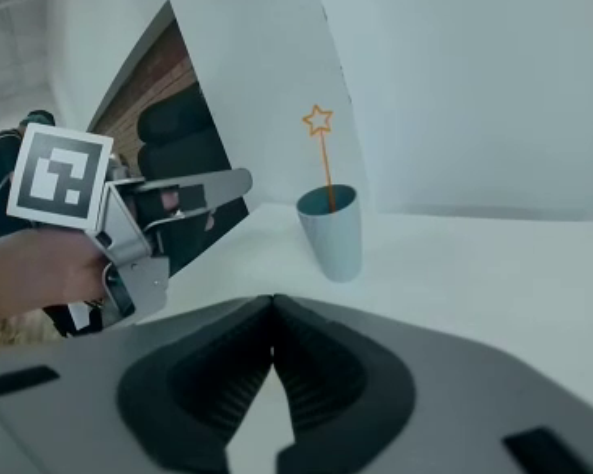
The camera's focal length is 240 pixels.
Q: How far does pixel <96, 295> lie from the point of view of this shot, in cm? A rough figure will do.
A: 17
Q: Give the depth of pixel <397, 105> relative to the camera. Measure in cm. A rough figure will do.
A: 47
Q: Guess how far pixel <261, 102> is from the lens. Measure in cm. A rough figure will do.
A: 45
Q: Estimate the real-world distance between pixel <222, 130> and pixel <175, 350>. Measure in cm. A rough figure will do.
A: 62
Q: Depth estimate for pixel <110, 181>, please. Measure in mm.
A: 132
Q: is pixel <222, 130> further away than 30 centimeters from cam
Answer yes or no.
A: Yes.
